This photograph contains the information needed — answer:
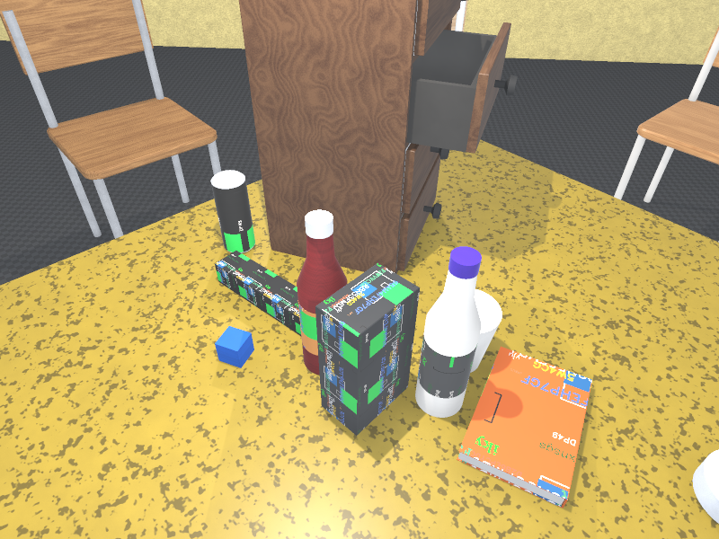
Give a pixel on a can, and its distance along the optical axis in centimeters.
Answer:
(234,210), 79.9 centimeters

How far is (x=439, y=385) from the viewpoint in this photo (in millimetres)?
582

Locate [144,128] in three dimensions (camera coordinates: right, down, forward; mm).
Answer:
(-729, -480, 1721)

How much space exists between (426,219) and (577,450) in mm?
474

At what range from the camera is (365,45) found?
0.598m

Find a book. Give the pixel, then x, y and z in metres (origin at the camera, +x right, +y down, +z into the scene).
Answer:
(528, 426), at (0.198, 0.183, 0.592)

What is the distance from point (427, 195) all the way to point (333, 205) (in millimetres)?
189

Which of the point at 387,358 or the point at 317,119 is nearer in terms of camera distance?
the point at 387,358

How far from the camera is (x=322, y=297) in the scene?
57.7 cm

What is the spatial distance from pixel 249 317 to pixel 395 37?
426mm

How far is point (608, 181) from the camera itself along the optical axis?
93.95 inches

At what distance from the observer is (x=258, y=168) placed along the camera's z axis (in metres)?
2.438

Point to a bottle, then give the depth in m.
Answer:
(450, 338), 0.531 m

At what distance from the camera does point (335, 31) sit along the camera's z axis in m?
0.600

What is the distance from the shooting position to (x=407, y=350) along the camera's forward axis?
1.957 feet

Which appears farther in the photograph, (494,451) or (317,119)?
(317,119)

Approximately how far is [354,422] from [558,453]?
230 mm

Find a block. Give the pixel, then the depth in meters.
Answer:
(235, 347), 0.658 meters

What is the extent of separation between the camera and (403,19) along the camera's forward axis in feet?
1.857

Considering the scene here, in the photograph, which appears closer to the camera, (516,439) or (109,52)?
(516,439)

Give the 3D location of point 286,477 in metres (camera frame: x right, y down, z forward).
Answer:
(-0.081, 0.230, 0.562)
